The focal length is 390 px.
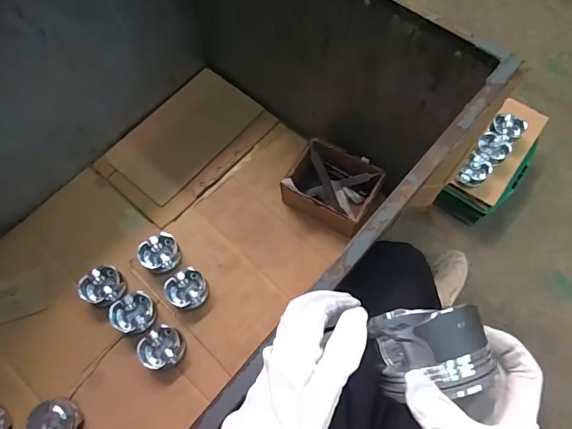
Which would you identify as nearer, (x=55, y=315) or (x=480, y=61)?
(x=480, y=61)

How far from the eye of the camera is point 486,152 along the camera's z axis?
1.011 meters

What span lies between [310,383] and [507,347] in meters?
0.147

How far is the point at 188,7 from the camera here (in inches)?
36.58

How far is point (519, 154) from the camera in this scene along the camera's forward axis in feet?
3.407

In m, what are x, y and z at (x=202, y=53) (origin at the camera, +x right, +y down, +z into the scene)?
(-0.232, -0.446, 1.066)

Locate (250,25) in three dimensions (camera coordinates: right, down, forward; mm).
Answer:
(-79, -421, 856)

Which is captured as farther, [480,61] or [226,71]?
[226,71]

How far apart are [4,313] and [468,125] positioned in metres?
0.980

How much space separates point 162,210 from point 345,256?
0.651m

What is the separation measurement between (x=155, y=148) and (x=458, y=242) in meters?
0.877

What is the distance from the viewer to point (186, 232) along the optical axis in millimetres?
913

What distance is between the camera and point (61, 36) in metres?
0.696

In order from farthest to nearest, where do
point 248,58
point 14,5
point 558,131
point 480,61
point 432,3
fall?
point 432,3 → point 558,131 → point 248,58 → point 14,5 → point 480,61

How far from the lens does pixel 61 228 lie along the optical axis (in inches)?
36.26

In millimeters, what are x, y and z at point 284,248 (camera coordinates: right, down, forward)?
(-4, 82, 934)

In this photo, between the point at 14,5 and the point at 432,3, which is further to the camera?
the point at 432,3

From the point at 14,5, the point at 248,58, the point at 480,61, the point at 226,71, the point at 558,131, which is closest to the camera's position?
the point at 480,61

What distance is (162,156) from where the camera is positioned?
100.8 cm

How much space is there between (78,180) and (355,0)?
2.506ft

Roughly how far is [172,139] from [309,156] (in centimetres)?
37.8

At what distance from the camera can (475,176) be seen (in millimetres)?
1000

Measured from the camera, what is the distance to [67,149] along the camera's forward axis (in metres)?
0.886
